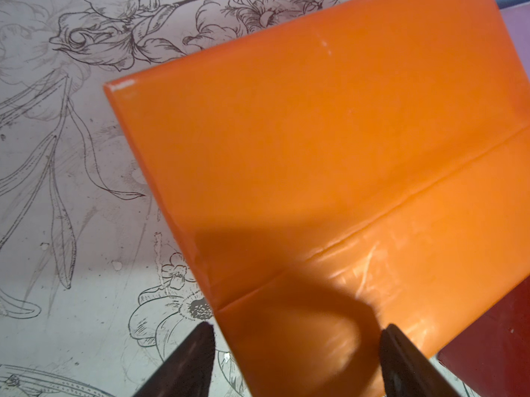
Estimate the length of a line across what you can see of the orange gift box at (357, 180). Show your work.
Real size: about 13.4 cm
Opposite edges: (289, 22), (433, 353)
Apparent size = sqrt((433 - 289)^2 + (353 - 22)^2) = 361 px
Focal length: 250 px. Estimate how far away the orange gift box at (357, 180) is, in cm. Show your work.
Distance = focal length * real size / apparent size = 250 * 13.4 / 361 = 9.3 cm
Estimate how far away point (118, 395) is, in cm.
16.7
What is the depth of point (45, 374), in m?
0.159
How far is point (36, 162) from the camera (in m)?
0.167
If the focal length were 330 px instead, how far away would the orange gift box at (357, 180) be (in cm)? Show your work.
Distance = focal length * real size / apparent size = 330 * 13.4 / 361 = 12.2 cm
